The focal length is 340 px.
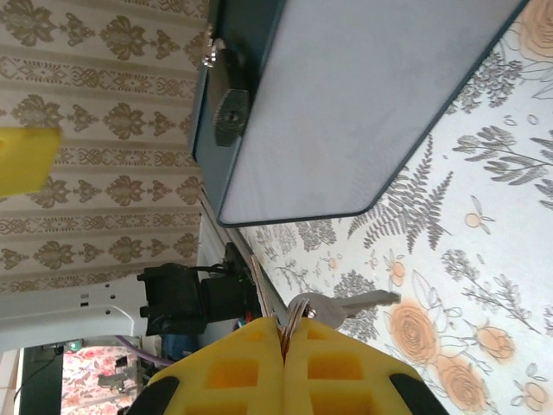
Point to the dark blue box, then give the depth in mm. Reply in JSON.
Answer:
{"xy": [346, 95], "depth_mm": 163}

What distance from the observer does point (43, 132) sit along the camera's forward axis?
0.114 m

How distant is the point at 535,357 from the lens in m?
0.161

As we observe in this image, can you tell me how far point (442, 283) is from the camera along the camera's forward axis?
20.6 centimetres

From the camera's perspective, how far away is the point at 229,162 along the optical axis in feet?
0.570

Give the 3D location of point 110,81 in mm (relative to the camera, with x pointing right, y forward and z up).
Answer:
(-296, 586, 220)

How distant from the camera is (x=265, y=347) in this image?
7.4 centimetres

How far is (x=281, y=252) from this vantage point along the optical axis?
404 mm

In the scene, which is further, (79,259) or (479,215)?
(79,259)

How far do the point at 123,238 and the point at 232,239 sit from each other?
0.987ft

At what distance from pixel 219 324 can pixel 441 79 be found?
1.862ft

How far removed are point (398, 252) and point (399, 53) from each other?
134mm

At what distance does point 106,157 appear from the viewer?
63.9 cm

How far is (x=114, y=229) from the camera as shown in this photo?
0.707 meters

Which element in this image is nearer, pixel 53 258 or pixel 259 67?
pixel 259 67

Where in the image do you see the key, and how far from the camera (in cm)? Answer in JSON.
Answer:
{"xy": [346, 303], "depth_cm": 10.8}

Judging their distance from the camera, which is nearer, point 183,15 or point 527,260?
point 527,260

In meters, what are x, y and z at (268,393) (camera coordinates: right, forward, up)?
(-0.002, 0.057, -0.032)

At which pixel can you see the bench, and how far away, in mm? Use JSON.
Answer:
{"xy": [484, 259], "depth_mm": 182}
